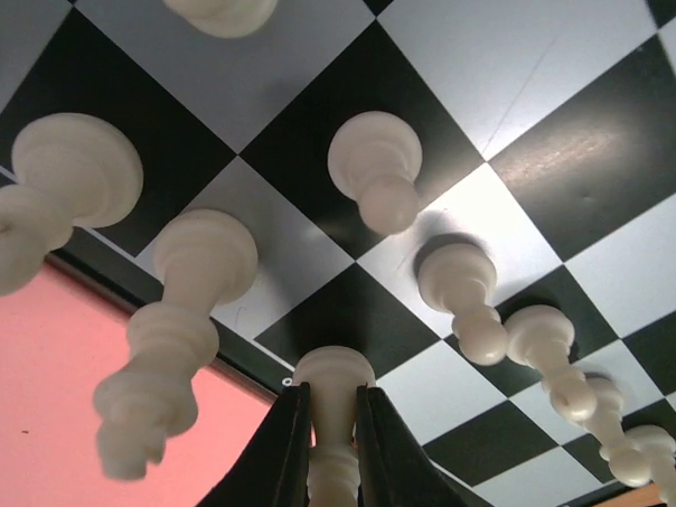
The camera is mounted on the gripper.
Q: Pixel x=615, y=325 or pixel x=430, y=467: which one is nearer the camera?
A: Pixel x=430, y=467
Q: Does pixel x=364, y=356 sit beyond the 0.05 metres mark from the camera? Reply YES or NO.
A: YES
Q: Estimate depth: pixel x=448, y=223. Use m.
A: 0.087 metres
Q: Give the depth of pixel x=674, y=135 relative to the camera. Use m.
A: 0.079 metres
Q: For this image, determine the depth of pixel x=553, y=288. Use m.
A: 0.097 metres
Q: Estimate how far pixel x=430, y=467 lies from pixel x=674, y=135 in the physical scene. Use m.
A: 0.072 metres
Q: Find the depth of pixel x=86, y=210. Use m.
A: 0.069 metres
Q: Length of the straight line joining pixel x=448, y=223 and pixel x=364, y=356? Use m.
A: 0.040 metres
